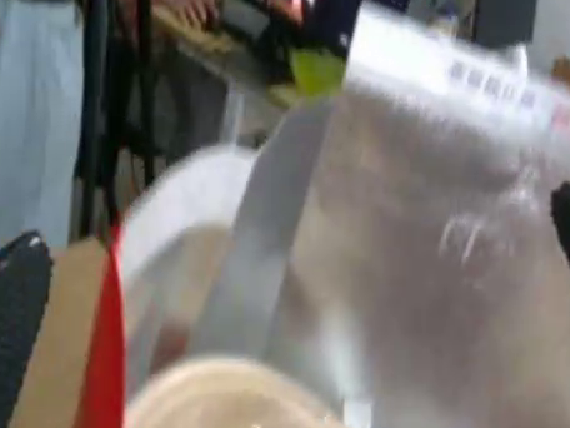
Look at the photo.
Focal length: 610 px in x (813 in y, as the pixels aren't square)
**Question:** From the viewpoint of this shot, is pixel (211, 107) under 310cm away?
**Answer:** Yep

